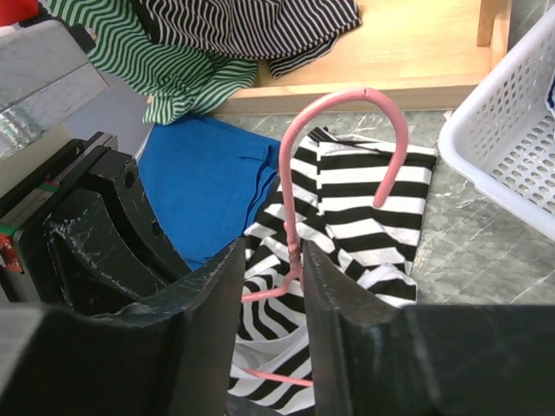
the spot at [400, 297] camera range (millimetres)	352
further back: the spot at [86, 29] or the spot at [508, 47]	spot at [508, 47]
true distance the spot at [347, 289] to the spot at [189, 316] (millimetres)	42
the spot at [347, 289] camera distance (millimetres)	90
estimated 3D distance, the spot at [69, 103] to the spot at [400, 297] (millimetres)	336
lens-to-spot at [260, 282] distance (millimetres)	415
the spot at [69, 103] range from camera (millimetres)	99
